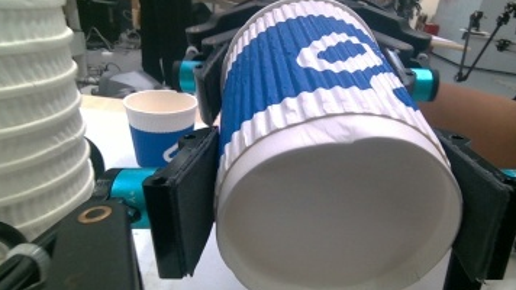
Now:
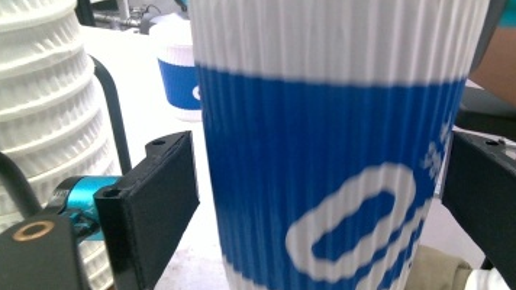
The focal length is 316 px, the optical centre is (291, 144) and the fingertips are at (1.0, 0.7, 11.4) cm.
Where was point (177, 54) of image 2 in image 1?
[150, 122]
